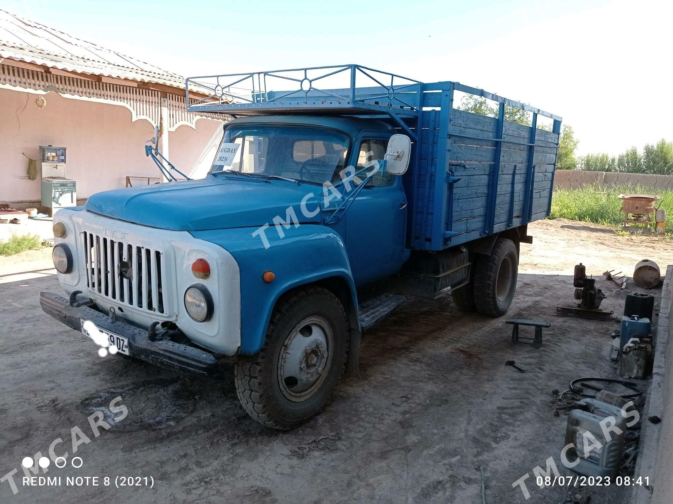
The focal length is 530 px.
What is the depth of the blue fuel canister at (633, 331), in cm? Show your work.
Endpoints: (622, 317), (622, 351)
Actual size ≈ 31.3 cm
Size in the image = 351 - 317 = 34 px
Depth = focal length × actual size / size in the image = 530 × 31.3 / 34 = 487.9 cm
